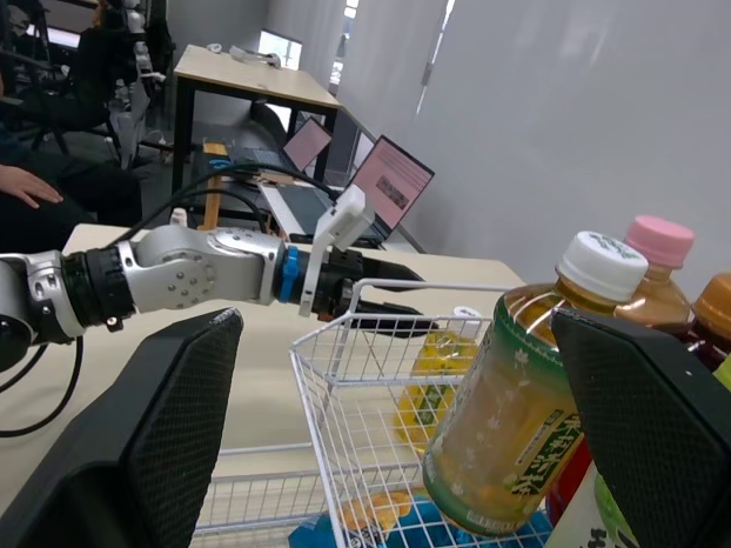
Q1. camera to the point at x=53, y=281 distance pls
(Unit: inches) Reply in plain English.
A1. The distance from the camera to the point at x=53, y=281 is 12.9 inches.

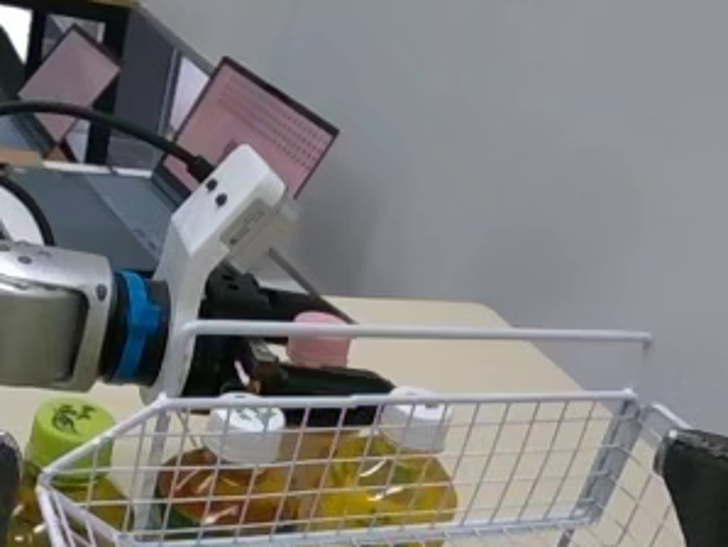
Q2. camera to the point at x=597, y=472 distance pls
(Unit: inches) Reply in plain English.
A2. The distance from the camera to the point at x=597, y=472 is 15.5 inches.

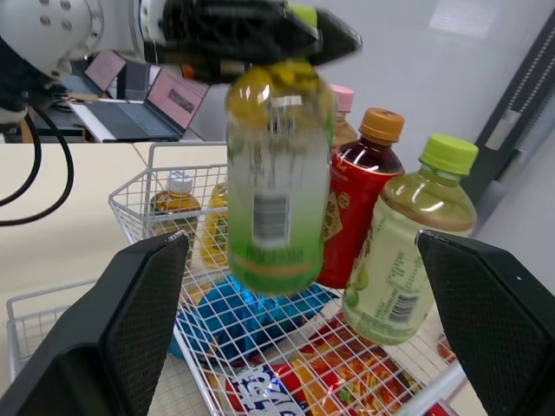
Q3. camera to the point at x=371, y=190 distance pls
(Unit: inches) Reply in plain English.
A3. The distance from the camera to the point at x=371, y=190 is 10.8 inches.

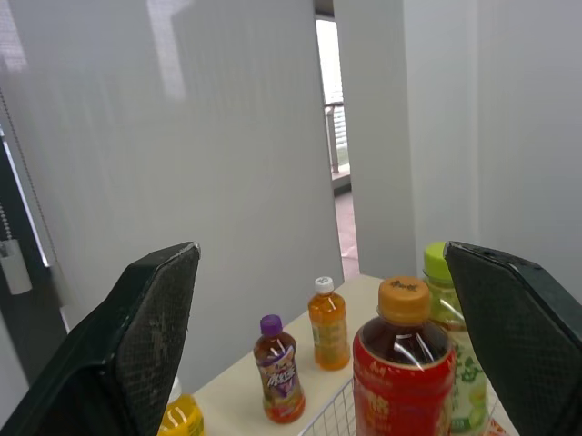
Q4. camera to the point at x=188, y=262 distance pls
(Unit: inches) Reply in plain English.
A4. The distance from the camera to the point at x=188, y=262 is 3.6 inches.

